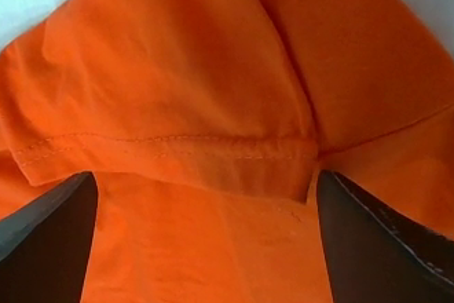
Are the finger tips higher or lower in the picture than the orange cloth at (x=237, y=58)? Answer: Lower.
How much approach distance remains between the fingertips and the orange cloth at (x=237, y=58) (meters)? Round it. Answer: 0.03
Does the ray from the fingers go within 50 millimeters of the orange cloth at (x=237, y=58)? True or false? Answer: True.
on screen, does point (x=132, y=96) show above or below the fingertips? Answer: Above.
